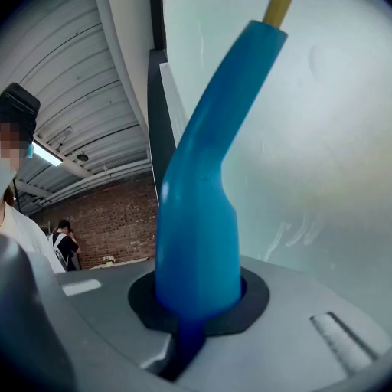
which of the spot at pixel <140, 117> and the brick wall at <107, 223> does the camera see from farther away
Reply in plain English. The brick wall at <107, 223> is further away.
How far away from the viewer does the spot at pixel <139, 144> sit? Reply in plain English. Its depth is about 2.02 m.
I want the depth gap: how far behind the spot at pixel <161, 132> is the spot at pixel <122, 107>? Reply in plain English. Something like 0.90 m.
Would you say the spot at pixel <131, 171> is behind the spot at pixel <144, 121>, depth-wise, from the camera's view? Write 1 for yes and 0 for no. 1
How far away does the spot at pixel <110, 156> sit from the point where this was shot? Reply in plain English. Approximately 2.05 m.
